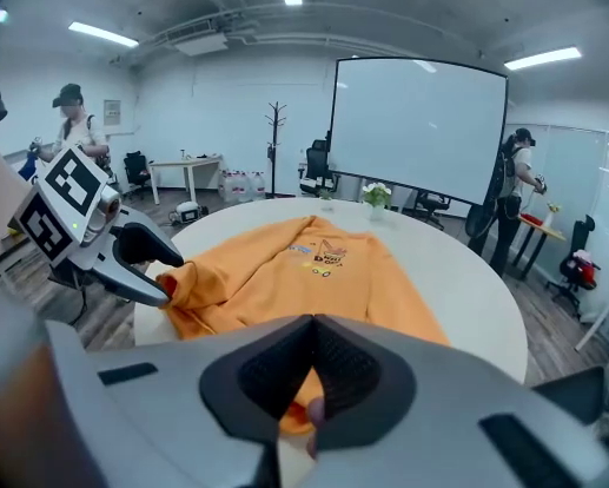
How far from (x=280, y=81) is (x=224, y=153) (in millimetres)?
1704

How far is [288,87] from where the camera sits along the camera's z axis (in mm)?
2418

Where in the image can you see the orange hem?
(306, 390)

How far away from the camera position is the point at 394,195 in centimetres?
316.6

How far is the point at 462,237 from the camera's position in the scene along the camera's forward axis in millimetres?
2403

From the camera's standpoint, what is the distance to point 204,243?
1.469 ft

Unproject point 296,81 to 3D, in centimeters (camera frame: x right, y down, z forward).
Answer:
(-18.5, -278.4, 236.0)

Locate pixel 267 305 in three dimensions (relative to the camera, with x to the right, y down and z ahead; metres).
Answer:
(-0.059, 0.101, 0.281)

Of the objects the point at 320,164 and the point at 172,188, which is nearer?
the point at 320,164

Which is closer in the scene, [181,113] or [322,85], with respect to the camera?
[322,85]

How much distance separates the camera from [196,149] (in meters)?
3.050

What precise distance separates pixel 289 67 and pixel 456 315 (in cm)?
380.7

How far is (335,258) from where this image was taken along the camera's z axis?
0.412 m

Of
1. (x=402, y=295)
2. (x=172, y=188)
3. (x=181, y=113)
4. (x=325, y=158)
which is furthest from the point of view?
(x=172, y=188)

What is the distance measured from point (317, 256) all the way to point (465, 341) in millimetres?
347

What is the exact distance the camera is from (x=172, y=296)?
8.04 inches

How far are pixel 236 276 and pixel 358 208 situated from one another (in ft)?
2.183

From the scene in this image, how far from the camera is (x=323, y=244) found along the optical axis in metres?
0.477
